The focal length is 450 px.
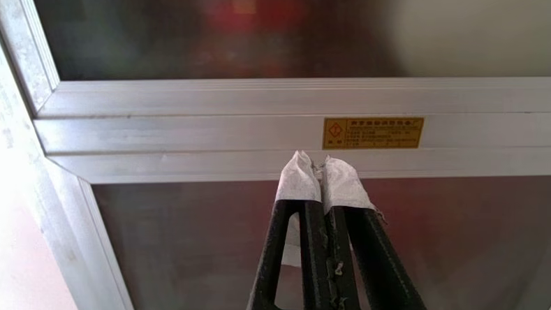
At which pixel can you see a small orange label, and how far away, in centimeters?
[373, 133], 39.3 centimeters

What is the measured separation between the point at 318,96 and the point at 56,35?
21.1cm

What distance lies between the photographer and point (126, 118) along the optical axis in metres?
0.39

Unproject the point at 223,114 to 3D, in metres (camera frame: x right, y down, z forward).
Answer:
(-0.044, -0.034, 0.387)

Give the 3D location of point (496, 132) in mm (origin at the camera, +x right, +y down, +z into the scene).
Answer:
(195, -20, 394)

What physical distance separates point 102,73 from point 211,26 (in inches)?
3.99

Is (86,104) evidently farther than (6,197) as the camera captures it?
No

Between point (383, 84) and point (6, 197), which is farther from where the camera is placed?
point (6, 197)

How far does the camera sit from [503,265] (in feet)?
1.64

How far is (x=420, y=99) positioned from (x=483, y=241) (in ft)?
0.65

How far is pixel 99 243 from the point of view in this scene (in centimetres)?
48.6

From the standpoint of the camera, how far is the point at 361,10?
345 mm

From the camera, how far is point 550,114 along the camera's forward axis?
38.5cm

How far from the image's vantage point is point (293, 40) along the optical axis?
35.8cm

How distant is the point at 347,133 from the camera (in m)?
0.39

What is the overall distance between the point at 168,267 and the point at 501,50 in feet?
1.29

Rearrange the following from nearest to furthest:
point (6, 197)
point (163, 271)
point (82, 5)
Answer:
point (82, 5)
point (163, 271)
point (6, 197)

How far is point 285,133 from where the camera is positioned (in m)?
0.39
